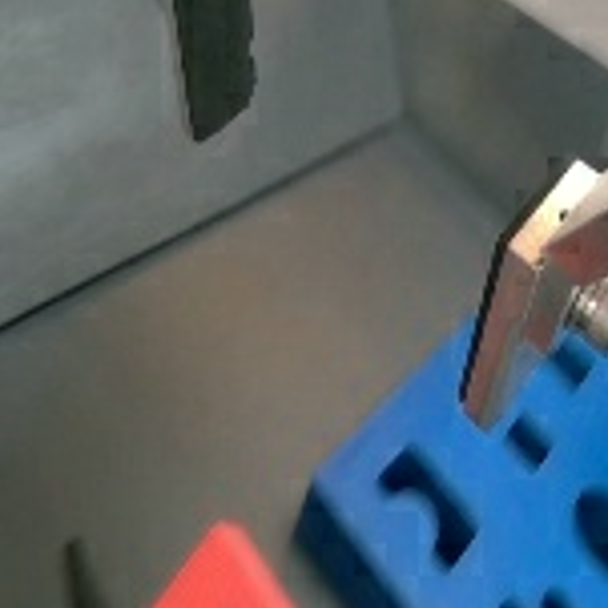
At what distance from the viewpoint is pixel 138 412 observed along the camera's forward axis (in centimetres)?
37.4

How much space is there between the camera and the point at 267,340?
42.5cm

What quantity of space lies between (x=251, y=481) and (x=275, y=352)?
0.078 m

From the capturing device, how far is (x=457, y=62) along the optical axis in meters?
0.553

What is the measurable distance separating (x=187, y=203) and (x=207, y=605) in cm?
27.9

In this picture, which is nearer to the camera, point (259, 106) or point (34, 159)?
point (34, 159)

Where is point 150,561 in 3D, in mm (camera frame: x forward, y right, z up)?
(328, -81, -103)

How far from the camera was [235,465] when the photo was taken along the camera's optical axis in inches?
14.56

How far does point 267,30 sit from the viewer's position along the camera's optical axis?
1.657 ft

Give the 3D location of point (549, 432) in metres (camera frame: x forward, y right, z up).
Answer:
(0.368, 0.146, -0.058)

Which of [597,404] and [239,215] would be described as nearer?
[597,404]

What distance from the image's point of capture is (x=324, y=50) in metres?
0.540

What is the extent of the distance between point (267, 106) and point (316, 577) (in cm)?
28.3

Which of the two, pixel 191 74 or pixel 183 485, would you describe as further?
pixel 183 485

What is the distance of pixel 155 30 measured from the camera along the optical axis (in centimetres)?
44.5

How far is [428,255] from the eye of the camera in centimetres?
50.7

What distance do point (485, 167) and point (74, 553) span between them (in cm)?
42.7

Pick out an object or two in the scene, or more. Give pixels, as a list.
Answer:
- board (593, 561)
